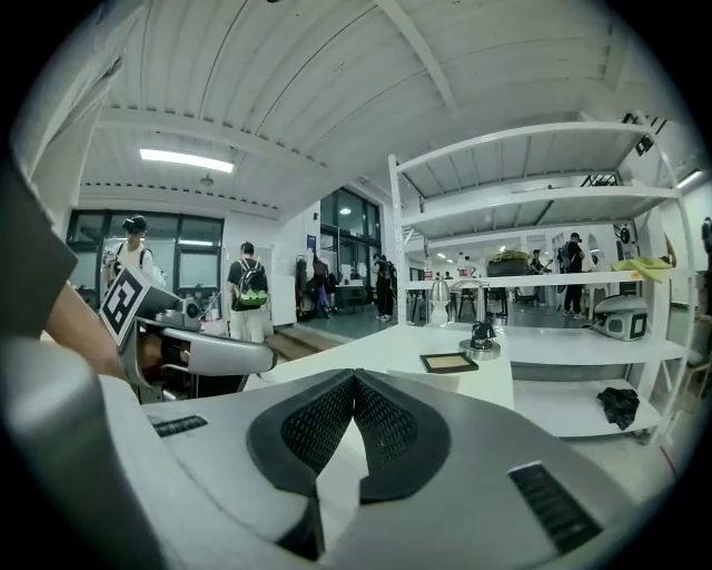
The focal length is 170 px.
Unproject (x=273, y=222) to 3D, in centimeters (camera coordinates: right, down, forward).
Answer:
(-187.7, -140.9, 344.5)

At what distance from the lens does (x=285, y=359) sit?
6.516ft

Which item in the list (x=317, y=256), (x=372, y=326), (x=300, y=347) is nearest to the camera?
(x=300, y=347)

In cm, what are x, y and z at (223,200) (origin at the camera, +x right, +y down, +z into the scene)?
(-265.1, -166.3, 262.4)

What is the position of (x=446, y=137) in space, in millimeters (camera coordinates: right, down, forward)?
(1108, -1801, 1516)

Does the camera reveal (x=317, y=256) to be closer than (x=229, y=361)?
No

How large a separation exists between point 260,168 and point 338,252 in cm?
283.1

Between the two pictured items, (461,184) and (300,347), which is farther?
(300,347)

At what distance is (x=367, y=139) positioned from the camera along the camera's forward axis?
1.727m

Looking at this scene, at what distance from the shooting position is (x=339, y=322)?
3324 mm

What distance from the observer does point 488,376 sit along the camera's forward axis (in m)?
0.332

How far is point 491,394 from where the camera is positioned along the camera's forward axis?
0.264 metres

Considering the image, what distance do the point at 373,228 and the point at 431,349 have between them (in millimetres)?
5030

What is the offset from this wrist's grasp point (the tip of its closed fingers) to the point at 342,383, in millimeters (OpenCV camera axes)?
(-1, 6, -15)

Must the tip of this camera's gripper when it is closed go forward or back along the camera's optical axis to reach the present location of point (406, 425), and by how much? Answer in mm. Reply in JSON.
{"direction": "back", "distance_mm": 52}

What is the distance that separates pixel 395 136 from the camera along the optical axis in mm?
1630

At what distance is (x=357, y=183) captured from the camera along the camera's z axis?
464.9 cm

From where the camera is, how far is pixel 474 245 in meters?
4.555

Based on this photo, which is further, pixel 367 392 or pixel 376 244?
pixel 376 244

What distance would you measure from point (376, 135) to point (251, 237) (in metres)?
2.972

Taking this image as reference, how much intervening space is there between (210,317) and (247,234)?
72.14 inches

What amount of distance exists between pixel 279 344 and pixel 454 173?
3.056 m

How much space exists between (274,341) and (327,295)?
1.791 m

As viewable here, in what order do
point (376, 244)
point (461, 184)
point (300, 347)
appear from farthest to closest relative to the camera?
point (376, 244) > point (300, 347) > point (461, 184)

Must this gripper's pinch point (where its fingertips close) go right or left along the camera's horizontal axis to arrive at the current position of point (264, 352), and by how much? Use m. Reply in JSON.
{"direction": "left", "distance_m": 0.076}

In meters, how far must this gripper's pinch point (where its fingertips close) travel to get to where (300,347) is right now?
2.514

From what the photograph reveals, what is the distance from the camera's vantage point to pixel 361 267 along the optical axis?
4.855 m
